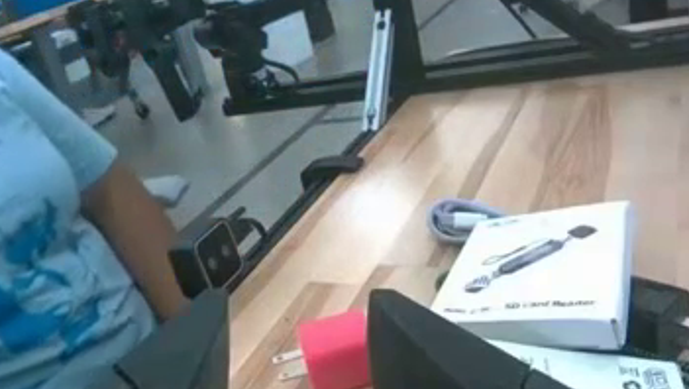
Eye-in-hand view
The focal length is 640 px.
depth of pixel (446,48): 0.911 meters.
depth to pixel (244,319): 0.436 meters.
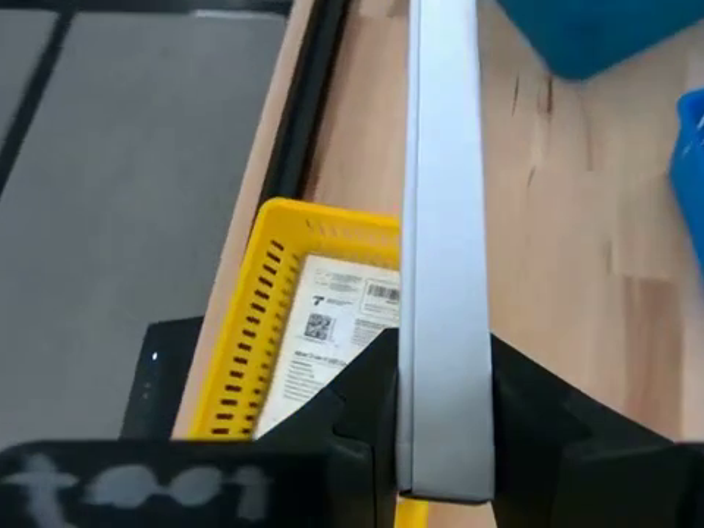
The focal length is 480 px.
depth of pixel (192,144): 1.451 meters.
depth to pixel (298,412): 0.067 meters.
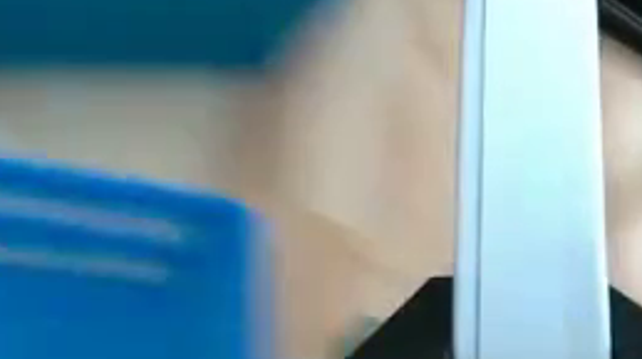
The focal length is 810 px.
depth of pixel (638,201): 0.508 meters.
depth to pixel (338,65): 0.457 meters.
